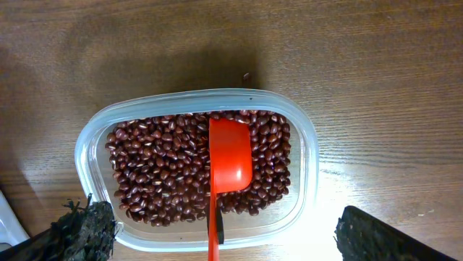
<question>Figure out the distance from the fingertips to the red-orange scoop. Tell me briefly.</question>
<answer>75mm in a straight line.</answer>
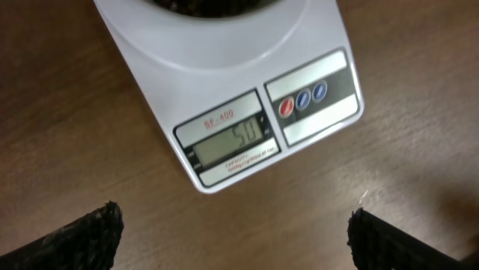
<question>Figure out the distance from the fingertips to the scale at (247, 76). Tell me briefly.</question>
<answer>110mm in a straight line.</answer>
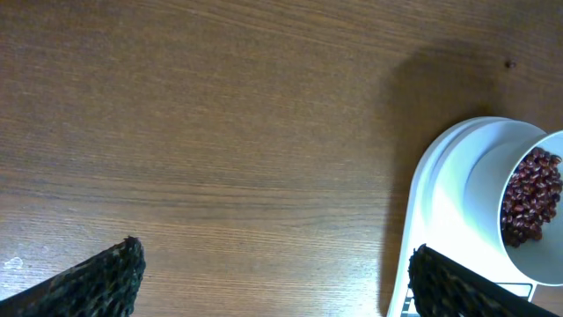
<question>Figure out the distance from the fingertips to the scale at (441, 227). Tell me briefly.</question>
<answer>214mm in a straight line.</answer>
